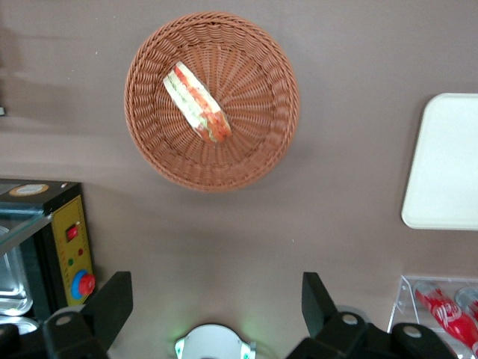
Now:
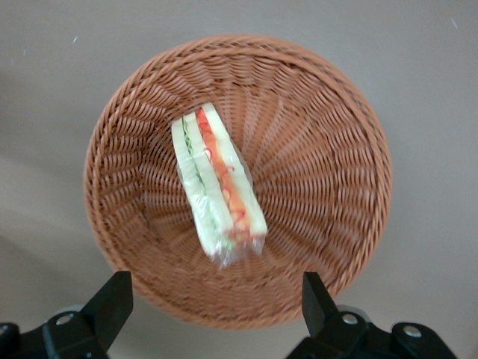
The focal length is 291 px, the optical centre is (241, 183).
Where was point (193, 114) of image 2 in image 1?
[172, 71]
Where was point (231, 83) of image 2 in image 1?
[187, 45]
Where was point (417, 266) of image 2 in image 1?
[342, 121]
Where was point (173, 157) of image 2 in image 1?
[170, 99]
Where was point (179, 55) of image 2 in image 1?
[153, 40]
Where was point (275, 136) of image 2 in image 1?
[222, 68]
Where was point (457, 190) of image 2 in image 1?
[347, 63]
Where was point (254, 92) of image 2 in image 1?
[202, 46]
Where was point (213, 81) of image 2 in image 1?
[177, 48]
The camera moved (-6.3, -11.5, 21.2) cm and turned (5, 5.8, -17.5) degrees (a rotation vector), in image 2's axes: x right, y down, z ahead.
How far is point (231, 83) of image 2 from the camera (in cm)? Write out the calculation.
In image 1: (187, 45)
Lens distortion: small
Without the rotation = (187, 45) rotated by (-5, -5.8, 17.5) degrees = (199, 59)
Shift in x = 199 − 231 = -32 px
Pixels from centre = 199 − 241 = -42 px
Depth = (focal length × move right − pixels from centre × move ahead) ÷ shift = (291 × (-6.3) − (-42) × 21.2) ÷ (-32) = (-1833.3 − (-890.4)) ÷ (-32) = -942.9 ÷ (-32) = 29.5 cm
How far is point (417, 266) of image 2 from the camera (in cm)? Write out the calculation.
In image 1: (342, 121)
Lens distortion: small
Without the rotation = (342, 121) rotated by (-5, -5.8, 17.5) degrees = (319, 176)
Shift in x = 319 − 417 = -98 px
Pixels from centre = 319 − 241 = 78 px
Depth = (focal length × move right − pixels from centre × move ahead) ÷ shift = (291 × (-6.3) − 78 × 21.2) ÷ (-98) = (-1833.3 − 1653.6) ÷ (-98) = -3486.9 ÷ (-98) = 35.6 cm
